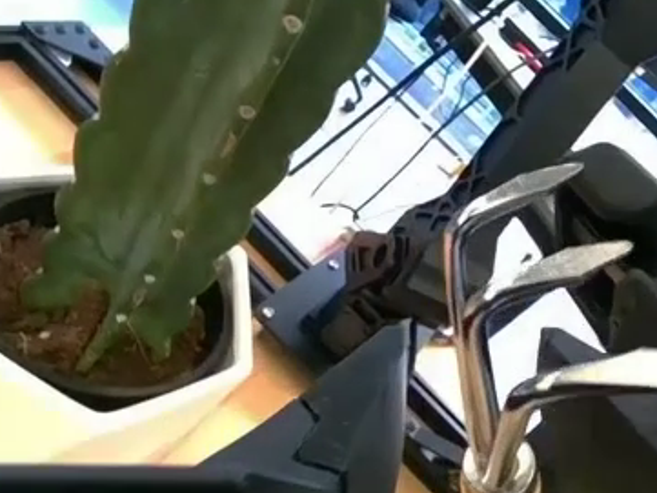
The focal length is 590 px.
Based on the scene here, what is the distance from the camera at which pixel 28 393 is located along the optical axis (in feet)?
0.745

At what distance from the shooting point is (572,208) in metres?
0.194

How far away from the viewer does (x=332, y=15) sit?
0.181 metres

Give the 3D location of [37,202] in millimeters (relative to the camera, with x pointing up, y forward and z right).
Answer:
(20, 288, -130)

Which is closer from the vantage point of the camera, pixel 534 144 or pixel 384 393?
pixel 384 393

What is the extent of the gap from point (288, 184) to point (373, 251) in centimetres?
22.4

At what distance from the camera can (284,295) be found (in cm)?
49.6

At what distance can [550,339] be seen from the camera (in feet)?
0.310

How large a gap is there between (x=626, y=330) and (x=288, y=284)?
374 millimetres

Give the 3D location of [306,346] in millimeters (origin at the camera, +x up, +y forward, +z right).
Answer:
(-80, 477, -16)

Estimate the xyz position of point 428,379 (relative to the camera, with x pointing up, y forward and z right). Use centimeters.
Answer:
(-12.7, 55.6, 9.7)

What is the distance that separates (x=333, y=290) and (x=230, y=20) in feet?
1.202

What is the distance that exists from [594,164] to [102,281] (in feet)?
0.645

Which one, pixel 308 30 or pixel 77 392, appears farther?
pixel 77 392

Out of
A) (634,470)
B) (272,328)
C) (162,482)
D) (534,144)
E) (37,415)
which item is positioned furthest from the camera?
(272,328)

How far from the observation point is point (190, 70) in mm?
193

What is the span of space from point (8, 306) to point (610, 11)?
0.351 metres

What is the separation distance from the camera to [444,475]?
18.28 inches

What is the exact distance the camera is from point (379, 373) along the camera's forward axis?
83mm

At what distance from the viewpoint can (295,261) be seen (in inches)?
21.18

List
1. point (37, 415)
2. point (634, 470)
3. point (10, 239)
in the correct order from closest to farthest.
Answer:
point (634, 470), point (37, 415), point (10, 239)

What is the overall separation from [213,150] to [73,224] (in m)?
0.079

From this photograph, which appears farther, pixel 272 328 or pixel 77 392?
pixel 272 328
